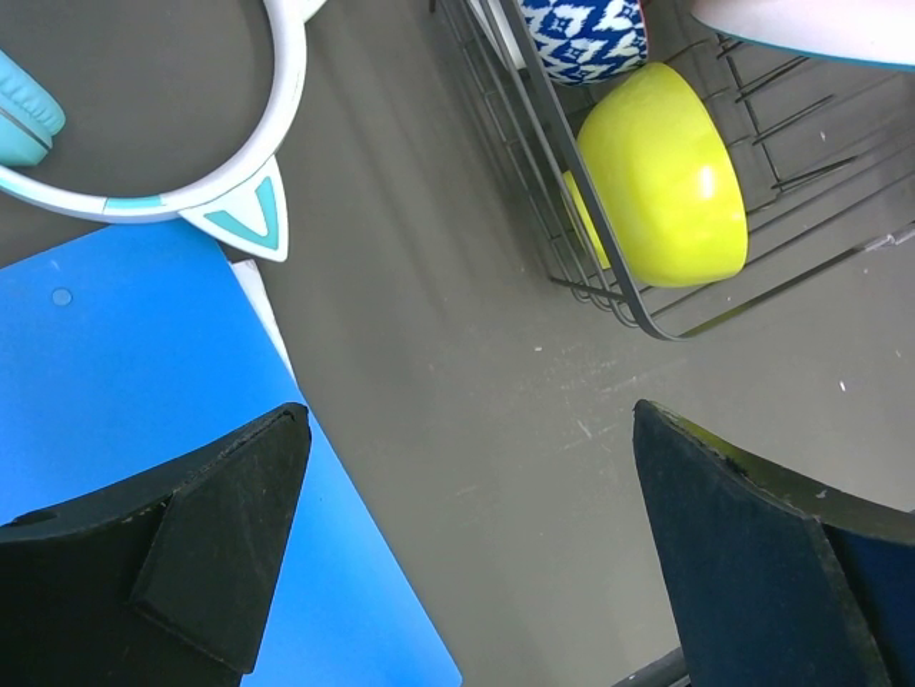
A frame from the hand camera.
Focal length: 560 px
Does the blue folder come before or after the image centre in a left-to-right scan?
Answer: Before
Would cropping away the right half of this picture keep the blue folder in view?
Answer: Yes
